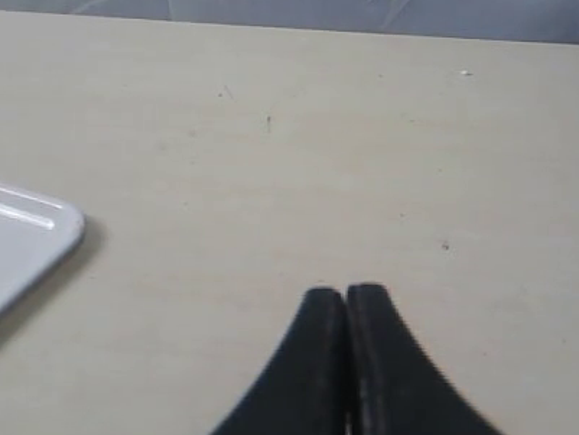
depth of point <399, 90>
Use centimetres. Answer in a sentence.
Point <399, 90> appears at a camera distance of 57.3 cm.
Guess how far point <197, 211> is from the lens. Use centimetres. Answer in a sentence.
Measured from the camera, point <197, 211> is 44.1 cm away.
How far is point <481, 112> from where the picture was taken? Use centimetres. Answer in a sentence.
From the lens, point <481, 112> is about 54.5 cm away.
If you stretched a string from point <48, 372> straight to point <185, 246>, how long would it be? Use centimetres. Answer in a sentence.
The real-world distance between point <48, 372> and point <185, 246> is approximately 10.1 cm.
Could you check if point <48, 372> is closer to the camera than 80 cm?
Yes
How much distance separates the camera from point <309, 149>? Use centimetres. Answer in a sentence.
Point <309, 149> has a depth from the camera of 49.9 cm.
